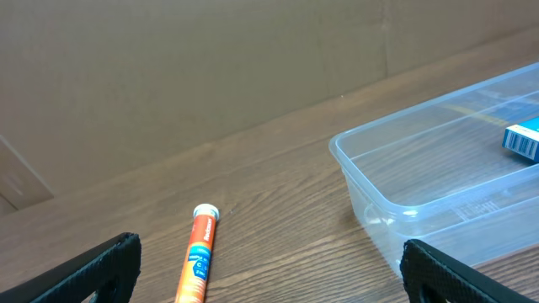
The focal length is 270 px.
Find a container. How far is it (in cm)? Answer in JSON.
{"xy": [444, 188], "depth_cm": 31.3}
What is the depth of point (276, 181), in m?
0.421
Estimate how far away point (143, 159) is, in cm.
61.3
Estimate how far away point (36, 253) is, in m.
0.443
